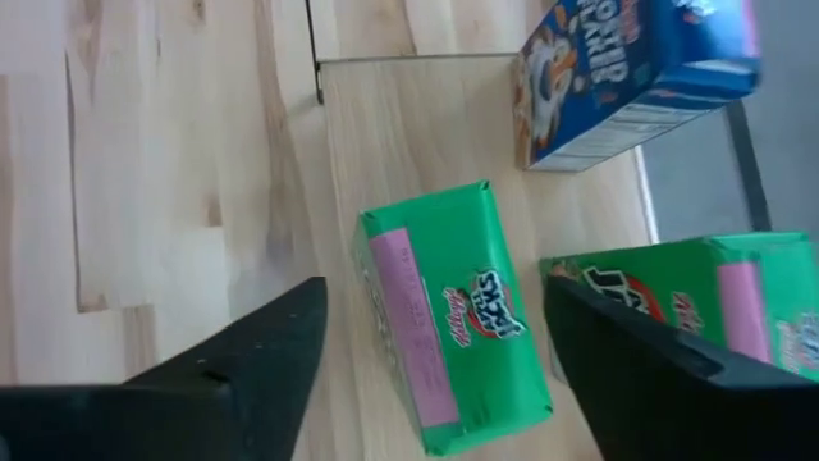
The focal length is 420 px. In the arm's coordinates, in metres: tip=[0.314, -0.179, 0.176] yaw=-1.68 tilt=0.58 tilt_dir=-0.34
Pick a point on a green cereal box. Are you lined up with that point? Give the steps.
Green cereal box: pixel (451, 316)
Where the gripper would land: (437, 303)
Offset right in the image ≈ 0.003 m
Offset up in the image ≈ -0.004 m
Image right, in the arm's axes = (cos(yaw), sin(yaw)) = (cos(-1.68), sin(-1.68)) = (-0.109, -0.994)
Image up, in the arm's axes = (-sin(yaw), cos(yaw)) = (0.994, -0.109)
Move = offset right · image right + offset up · image up = 0.003 · (-0.109, -0.994) + (-0.004) · (0.994, -0.109) = (-0.004, -0.003) m
Goal = tip + move = (0.314, -0.179) + (-0.004, -0.003) = (0.310, -0.182) m
Length of the move = √((-0.004)² + (-0.003)²) = 0.005 m
Lined up (within 0.02 m)? 0.005 < 0.02, so yes
